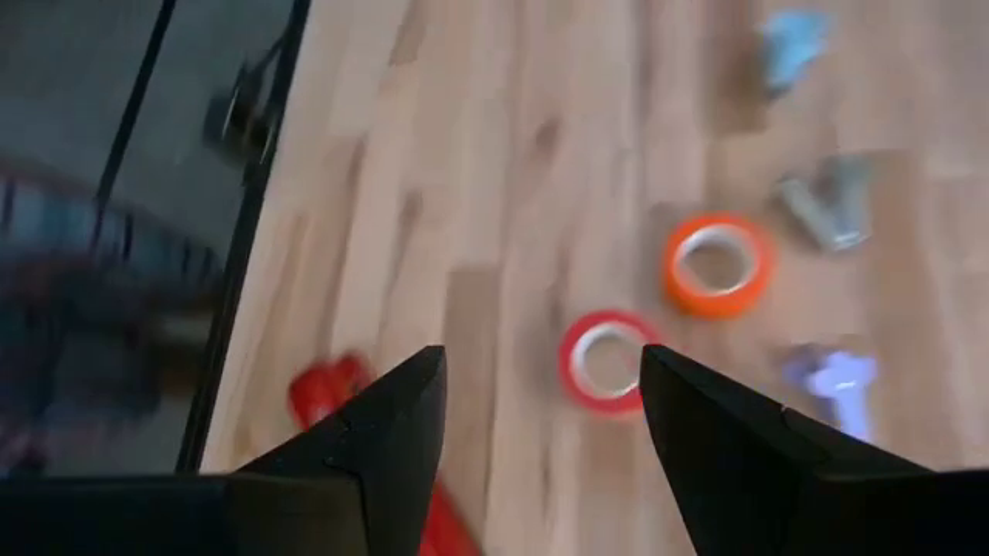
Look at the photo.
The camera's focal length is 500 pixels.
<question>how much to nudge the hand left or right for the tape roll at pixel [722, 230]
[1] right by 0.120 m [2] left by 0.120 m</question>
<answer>1</answer>
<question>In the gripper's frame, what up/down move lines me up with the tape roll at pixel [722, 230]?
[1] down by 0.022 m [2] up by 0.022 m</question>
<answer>1</answer>
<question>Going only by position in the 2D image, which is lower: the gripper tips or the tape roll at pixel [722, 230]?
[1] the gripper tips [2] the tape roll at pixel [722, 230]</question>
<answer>1</answer>
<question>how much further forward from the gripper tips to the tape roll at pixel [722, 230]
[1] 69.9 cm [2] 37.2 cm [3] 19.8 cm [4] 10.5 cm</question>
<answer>3</answer>
